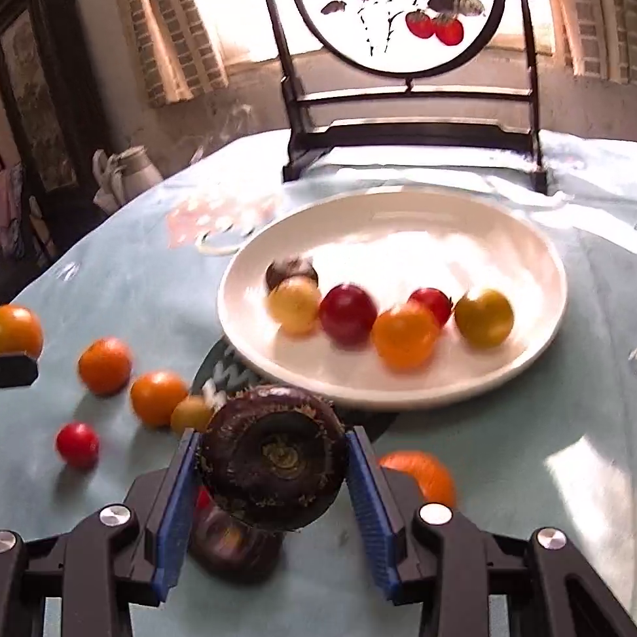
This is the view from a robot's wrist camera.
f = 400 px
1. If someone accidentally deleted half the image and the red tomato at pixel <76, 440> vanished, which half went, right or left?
left
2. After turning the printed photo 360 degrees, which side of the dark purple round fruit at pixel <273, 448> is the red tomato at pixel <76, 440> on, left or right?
left
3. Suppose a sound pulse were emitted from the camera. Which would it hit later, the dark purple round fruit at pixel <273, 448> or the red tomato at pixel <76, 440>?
the red tomato
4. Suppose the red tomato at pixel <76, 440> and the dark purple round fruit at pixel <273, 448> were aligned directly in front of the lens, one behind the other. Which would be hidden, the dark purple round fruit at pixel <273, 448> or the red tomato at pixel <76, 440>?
the red tomato
